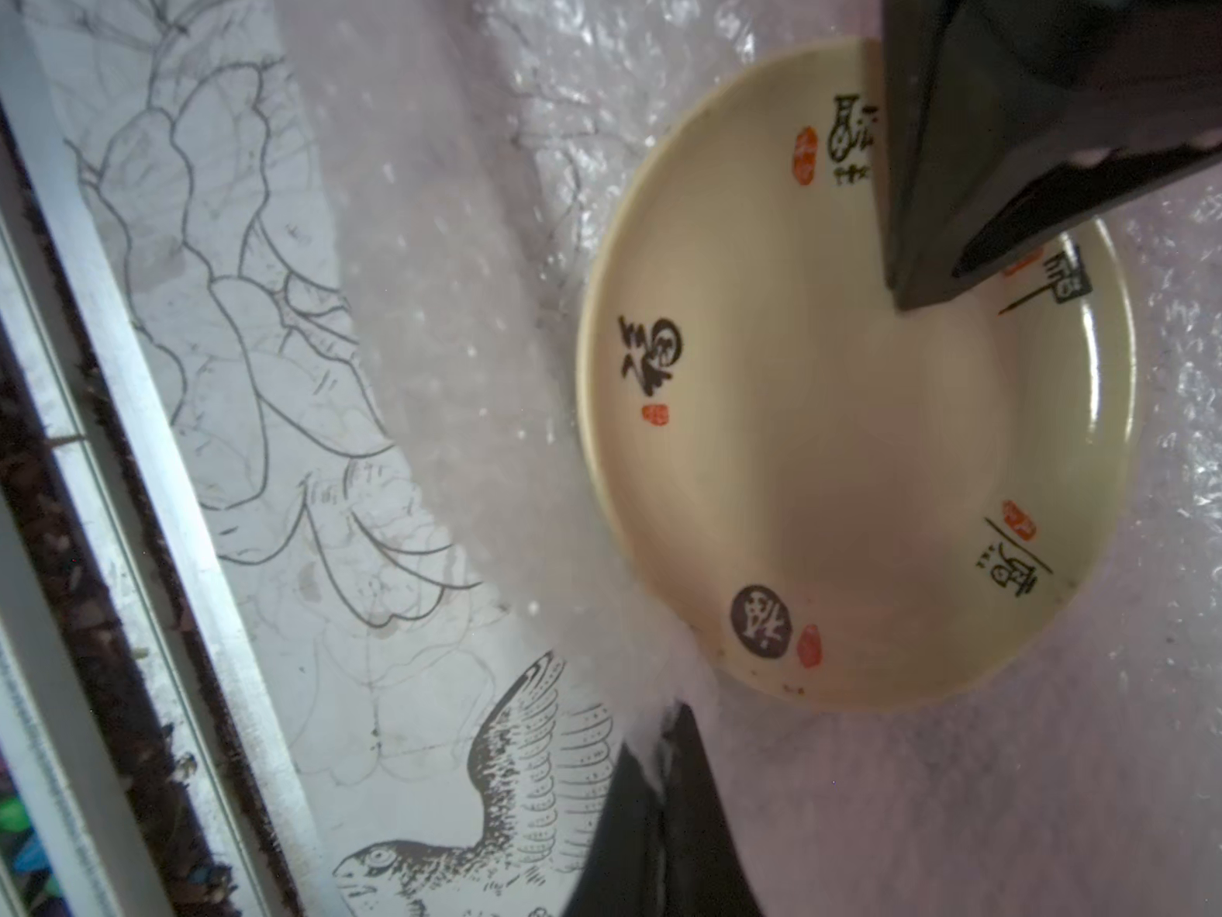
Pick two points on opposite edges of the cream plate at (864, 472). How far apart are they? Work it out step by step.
True size: about 15.3 cm
Edge pixels: (619, 211), (1082, 582)
Apparent size = sqrt((1082 - 619)^2 + (582 - 211)^2) = 593 px
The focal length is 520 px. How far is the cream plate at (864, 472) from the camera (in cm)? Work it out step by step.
Distance from the camera = focal length * true size / apparent size = 520 * 15.3 / 593 = 13.4 cm
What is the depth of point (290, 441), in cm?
12.4
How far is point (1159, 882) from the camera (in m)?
0.184
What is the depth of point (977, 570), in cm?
14.9
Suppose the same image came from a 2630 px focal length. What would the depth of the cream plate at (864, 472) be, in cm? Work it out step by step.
Distance from the camera = focal length * true size / apparent size = 2630 * 15.3 / 593 = 67.9 cm
